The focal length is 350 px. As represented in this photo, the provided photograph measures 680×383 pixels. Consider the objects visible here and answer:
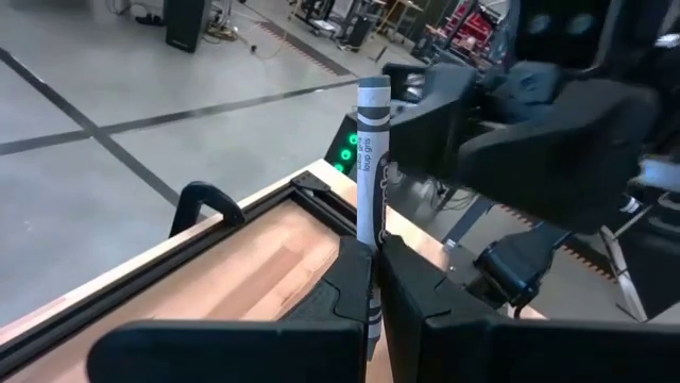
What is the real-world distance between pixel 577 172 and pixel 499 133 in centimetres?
4.5

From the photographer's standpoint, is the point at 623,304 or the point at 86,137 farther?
the point at 623,304

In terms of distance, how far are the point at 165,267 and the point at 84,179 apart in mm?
1508

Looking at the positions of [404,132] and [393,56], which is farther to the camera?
[393,56]

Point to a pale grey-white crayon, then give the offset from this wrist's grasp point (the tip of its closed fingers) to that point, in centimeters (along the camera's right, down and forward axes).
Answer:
[370, 160], offset (-0.2, -2.8, -1.5)

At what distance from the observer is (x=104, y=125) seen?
188.5cm

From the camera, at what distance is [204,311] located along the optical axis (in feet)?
1.288

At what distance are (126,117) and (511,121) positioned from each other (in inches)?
91.87

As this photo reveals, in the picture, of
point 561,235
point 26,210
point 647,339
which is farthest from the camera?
point 26,210

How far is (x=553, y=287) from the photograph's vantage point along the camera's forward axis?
2687 millimetres

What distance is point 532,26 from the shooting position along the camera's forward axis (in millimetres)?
171

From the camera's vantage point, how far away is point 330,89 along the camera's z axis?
156.95 inches

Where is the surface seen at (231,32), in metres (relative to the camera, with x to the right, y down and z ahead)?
(-1.248, -1.820, 3.847)

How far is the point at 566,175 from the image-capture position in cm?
13.5

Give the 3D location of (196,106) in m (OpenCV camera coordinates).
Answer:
(-1.049, -0.628, 2.461)

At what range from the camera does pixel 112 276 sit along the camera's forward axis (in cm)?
36.7

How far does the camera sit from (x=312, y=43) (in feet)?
16.860

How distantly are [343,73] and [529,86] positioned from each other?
4.810 metres
